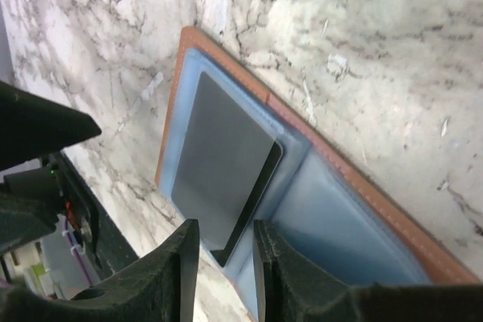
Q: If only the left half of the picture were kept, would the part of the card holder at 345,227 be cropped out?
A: yes
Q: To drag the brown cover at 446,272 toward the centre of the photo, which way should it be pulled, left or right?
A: left
